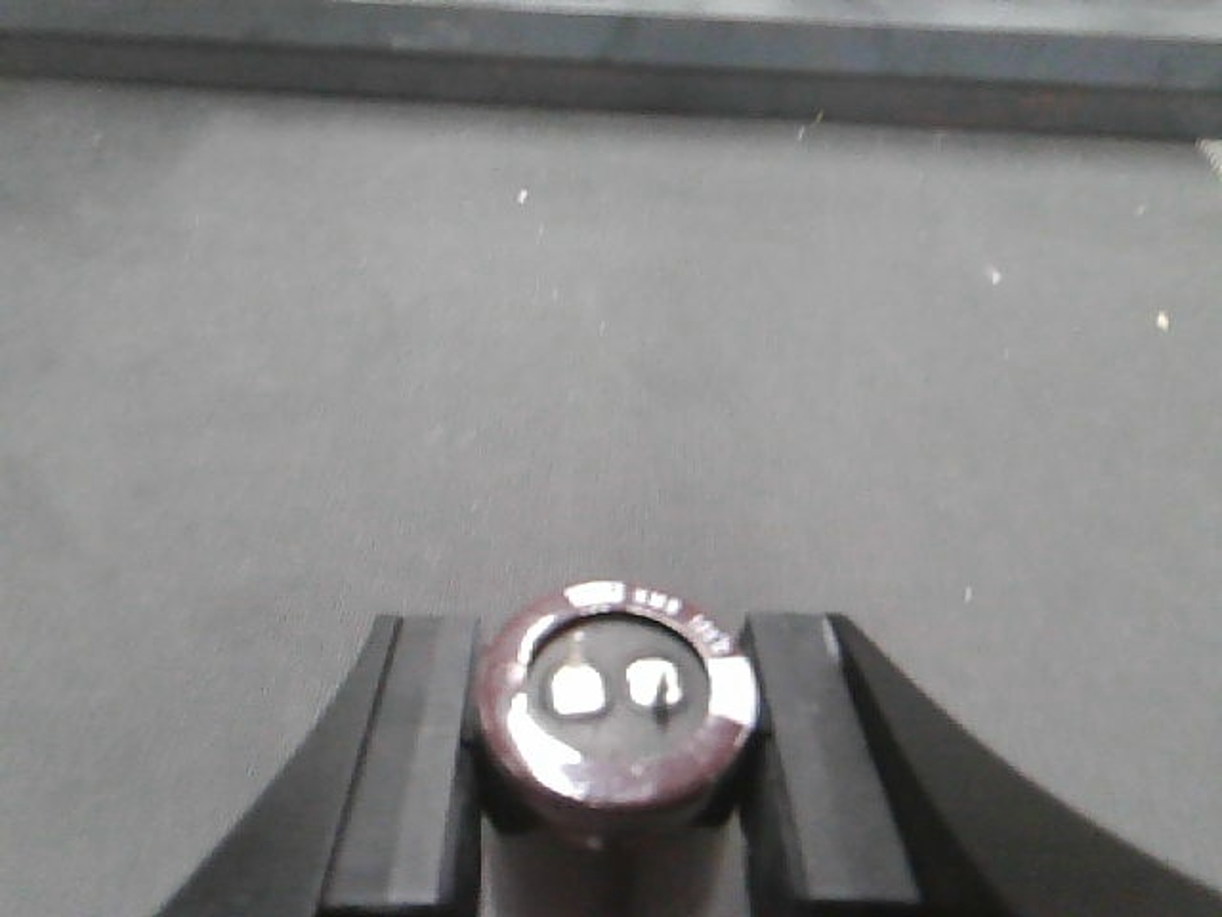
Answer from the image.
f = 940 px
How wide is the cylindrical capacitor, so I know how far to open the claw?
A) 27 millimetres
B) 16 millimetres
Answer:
A
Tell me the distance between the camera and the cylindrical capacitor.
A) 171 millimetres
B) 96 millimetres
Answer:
B
